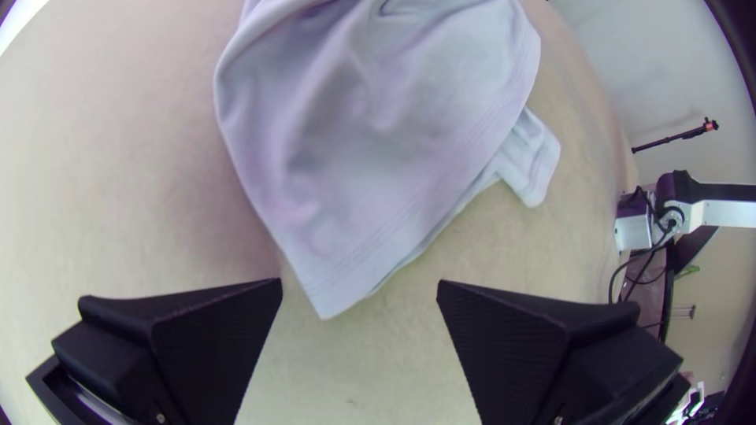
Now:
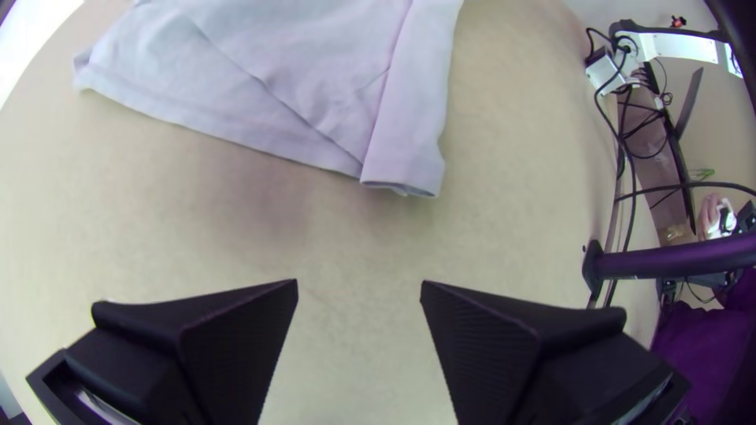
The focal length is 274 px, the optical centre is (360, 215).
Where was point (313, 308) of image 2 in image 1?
out of view
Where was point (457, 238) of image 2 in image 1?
out of view
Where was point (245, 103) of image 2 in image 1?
hidden
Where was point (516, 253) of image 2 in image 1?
out of view
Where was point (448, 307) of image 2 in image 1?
on the gripper
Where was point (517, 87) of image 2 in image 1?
hidden
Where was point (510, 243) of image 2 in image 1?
out of view
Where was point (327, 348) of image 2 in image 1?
out of view
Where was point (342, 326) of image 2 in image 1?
out of view
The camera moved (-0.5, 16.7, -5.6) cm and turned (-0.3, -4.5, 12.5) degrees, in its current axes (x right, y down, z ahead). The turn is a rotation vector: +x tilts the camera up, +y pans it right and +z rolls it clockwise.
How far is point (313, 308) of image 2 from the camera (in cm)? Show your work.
Match in image 1: out of view, so can't triangulate
Depth ≈ 14.3 cm
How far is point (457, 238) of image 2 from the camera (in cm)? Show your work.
Match in image 1: out of view, so can't triangulate
Depth ≈ 16.9 cm
